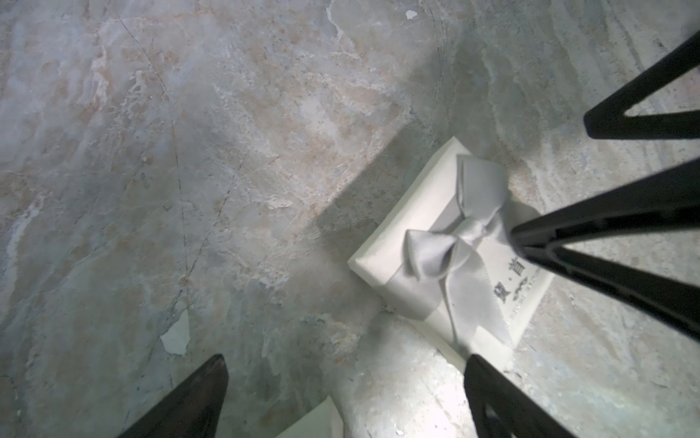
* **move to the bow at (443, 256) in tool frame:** right 3.7 centimeters, up 3.5 centimeters, forward 1.5 centimeters
